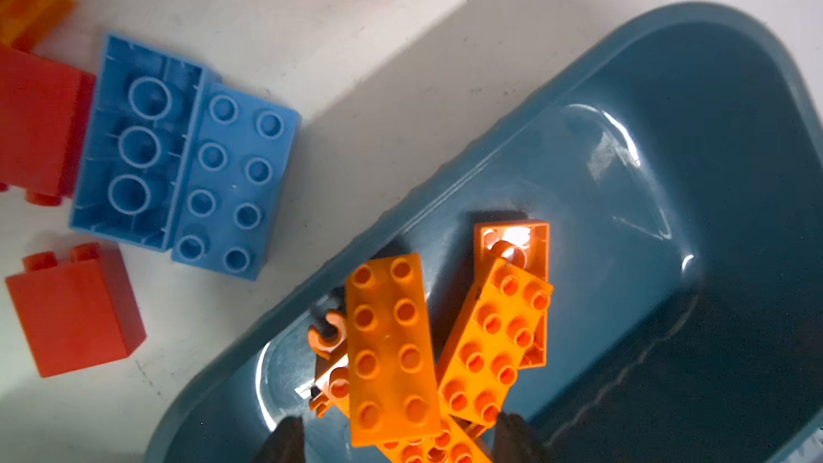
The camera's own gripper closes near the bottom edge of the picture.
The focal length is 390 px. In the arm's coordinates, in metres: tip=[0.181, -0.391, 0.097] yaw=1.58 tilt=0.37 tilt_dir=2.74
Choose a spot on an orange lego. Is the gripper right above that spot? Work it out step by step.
Orange lego: pixel (390, 349)
Going straight down, the gripper lands at: (380, 350)
Offset right in the image ≈ 0.004 m
Offset up in the image ≈ 0.000 m
Image right, in the arm's axes = (cos(yaw), sin(yaw)) = (cos(1.58), sin(1.58)) = (-0.009, 1.000)
Image up, in the arm's axes = (-sin(yaw), cos(yaw)) = (-1.000, -0.009)
Move = offset right × image right + offset up × image up = 0.004 × (-0.009, 1.000) + 0.000 × (-1.000, -0.009) = (0.000, 0.004) m
New position = tip + move = (0.181, -0.391) + (0.000, 0.004) = (0.181, -0.387) m
Length of the move = √(0.000² + 0.004²) = 0.004 m
Lined up (within 0.02 m)? 0.004 < 0.02, so yes
